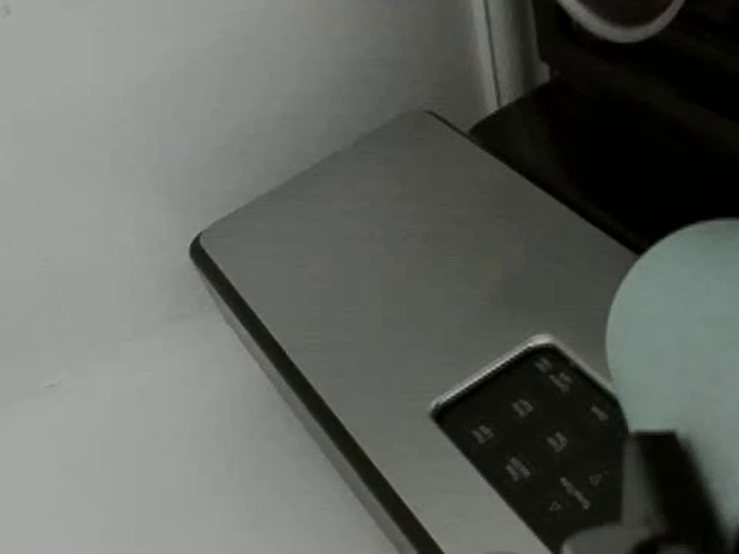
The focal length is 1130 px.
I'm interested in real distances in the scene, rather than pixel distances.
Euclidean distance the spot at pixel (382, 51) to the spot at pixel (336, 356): 12 inches
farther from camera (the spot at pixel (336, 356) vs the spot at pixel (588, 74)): the spot at pixel (588, 74)
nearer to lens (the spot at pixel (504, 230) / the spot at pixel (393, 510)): the spot at pixel (393, 510)
